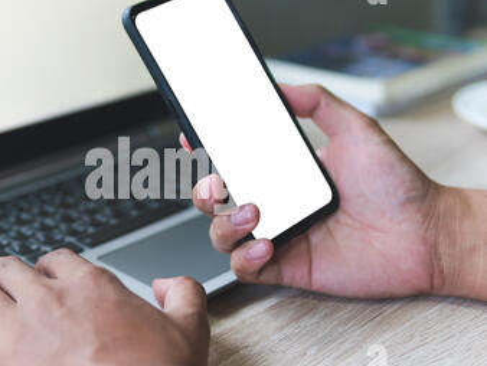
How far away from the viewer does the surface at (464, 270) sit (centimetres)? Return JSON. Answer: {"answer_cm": 61.3}
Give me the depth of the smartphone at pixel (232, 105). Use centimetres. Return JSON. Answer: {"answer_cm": 61.5}
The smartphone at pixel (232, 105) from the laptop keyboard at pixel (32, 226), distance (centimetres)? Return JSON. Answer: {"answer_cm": 15.7}
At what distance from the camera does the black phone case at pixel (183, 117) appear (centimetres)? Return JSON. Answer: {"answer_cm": 59.2}
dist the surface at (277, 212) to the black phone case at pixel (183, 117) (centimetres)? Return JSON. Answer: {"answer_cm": 8.2}
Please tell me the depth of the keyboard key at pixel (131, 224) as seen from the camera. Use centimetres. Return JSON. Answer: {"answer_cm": 67.8}
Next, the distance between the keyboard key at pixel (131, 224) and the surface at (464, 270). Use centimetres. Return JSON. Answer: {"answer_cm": 20.9}
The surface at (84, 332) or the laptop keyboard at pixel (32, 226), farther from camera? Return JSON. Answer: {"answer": "laptop keyboard at pixel (32, 226)"}
